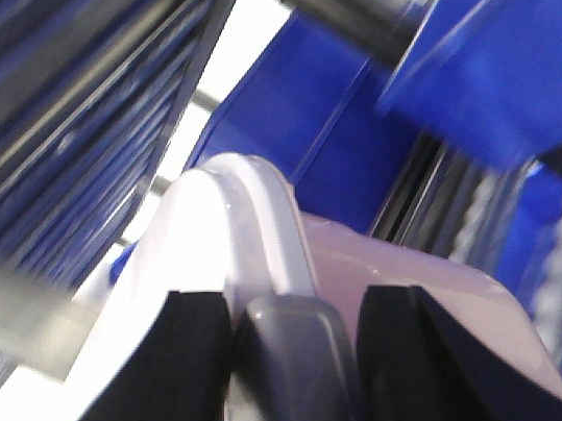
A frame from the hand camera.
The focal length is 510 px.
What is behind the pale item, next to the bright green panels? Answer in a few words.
The panels are blue, not green; grey strips with holes are beside them
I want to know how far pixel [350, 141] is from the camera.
0.871m
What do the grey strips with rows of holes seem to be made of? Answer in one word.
Metal
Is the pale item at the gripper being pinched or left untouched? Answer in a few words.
Pinched by the gripper
